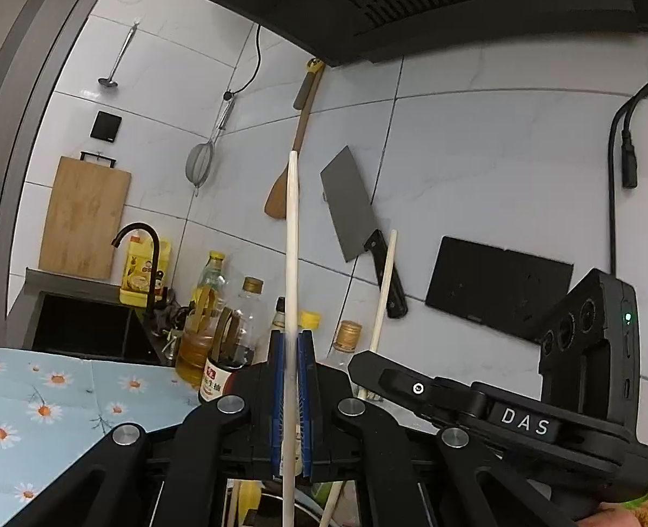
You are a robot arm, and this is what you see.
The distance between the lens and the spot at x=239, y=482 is 192 millimeters.
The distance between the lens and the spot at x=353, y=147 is 551 millimeters.
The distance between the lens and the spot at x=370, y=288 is 480 millimeters.
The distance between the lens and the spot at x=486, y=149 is 374 millimeters.
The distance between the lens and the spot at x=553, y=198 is 305 millimeters.
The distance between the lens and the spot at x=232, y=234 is 816 millimeters.
